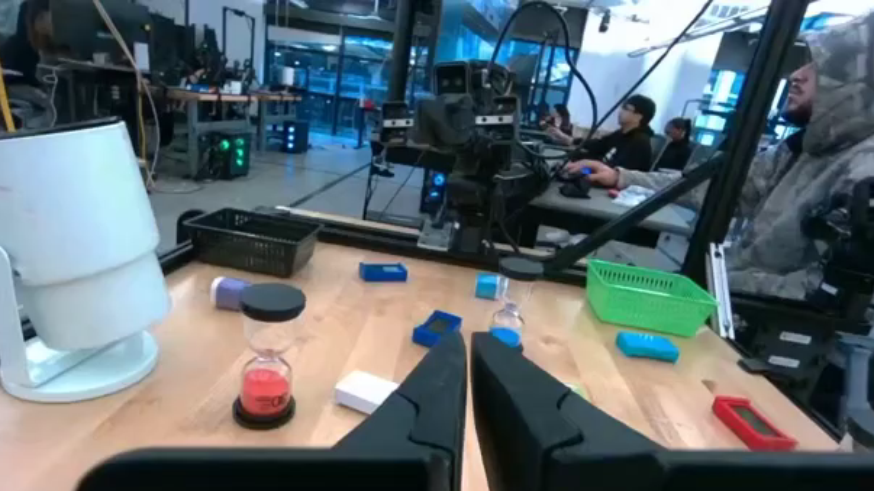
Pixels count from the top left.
The red-sand hourglass at (270,301) is the goal: which vertical direction on screen gets the white block at (364,390) there?
Answer:
Up.
What's the horizontal direction, as seen in this image, that the red-sand hourglass at (270,301) should be moved to line up with the gripper?
Answer:
Right.
moving the gripper 0.1m forward: do the fingertips end up short of the red-sand hourglass at (270,301)? Answer yes or no.
Answer:
Yes.
